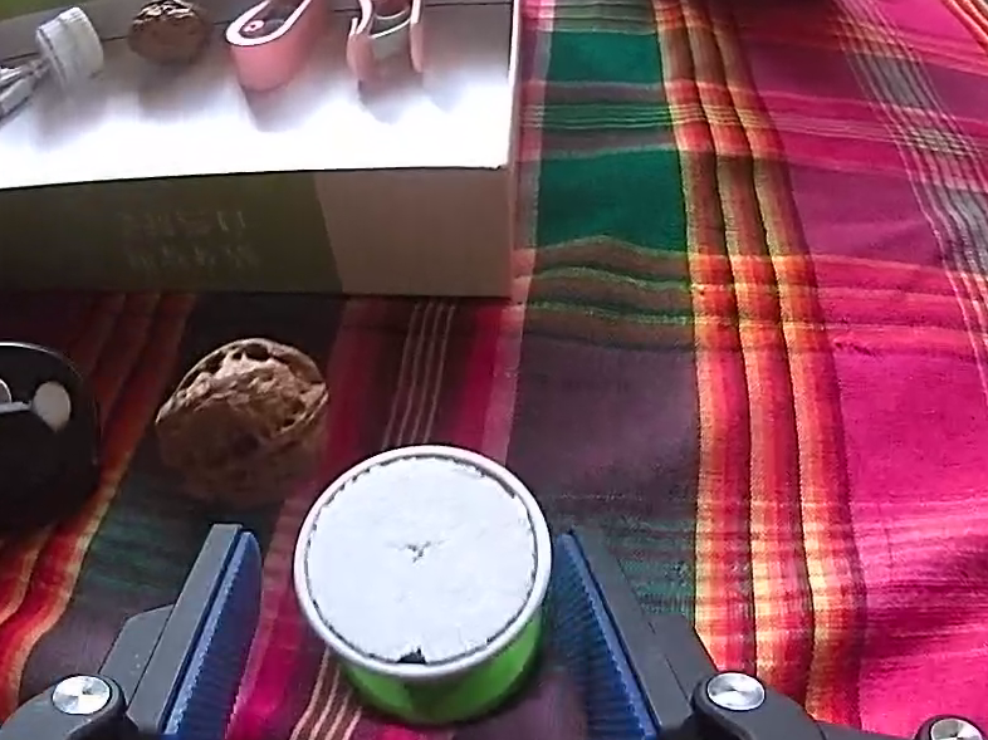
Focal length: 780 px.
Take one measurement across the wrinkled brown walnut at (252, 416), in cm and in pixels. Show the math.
True size ≈ 3.3 cm
Edge pixels: (182, 487), (310, 359)
Size in pixels = √((310 - 182)² + (487 - 359)²) = 181 px
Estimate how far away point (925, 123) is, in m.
0.19
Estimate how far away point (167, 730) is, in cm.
7.3
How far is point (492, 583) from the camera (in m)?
0.10
